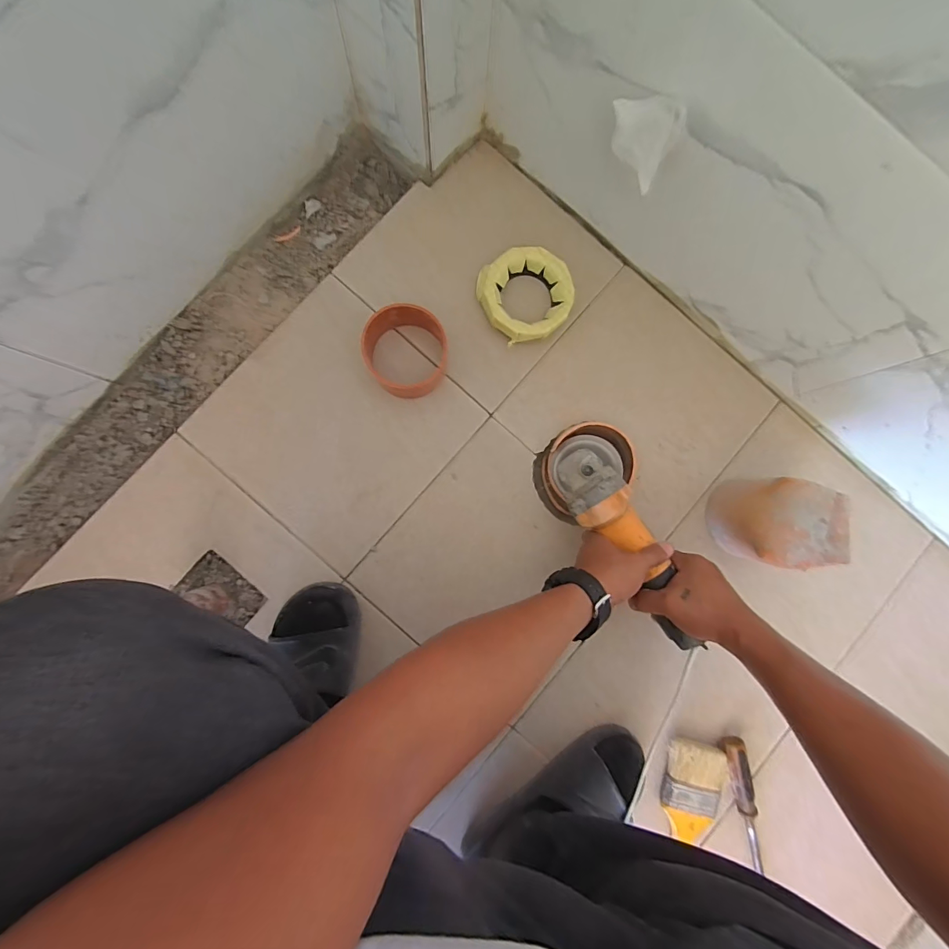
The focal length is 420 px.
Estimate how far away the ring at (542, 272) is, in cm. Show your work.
Edge pixels: (475, 295), (575, 295)
Physical span ≈ 13.6 cm
Span in the image = 575 - 475 = 100 px
Distance = focal length × physical span / span in the image = 420 × 13.6 / 100 = 57.1 cm
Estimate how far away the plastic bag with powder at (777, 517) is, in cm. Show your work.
Edge pixels: (706, 521), (849, 521)
Physical span ≈ 17.9 cm
Span in the image = 849 - 706 = 143 px
Distance = focal length × physical span / span in the image = 420 × 17.9 / 143 = 52.6 cm
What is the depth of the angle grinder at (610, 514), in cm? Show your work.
Edge pixels: (596, 423), (681, 650)
Physical span ≈ 29.0 cm
Span in the image = √((681 - 596)² + (650 - 423)²) = 242 px
Distance = focal length × physical span / span in the image = 420 × 29.0 / 242 = 50.3 cm
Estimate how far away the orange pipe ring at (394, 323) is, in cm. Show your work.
Edge pixels: (403, 303), (403, 398)
Physical span ≈ 12.3 cm
Span in the image = 398 - 303 = 95 px
Distance = focal length × physical span / span in the image = 420 × 12.3 / 95 = 54.4 cm
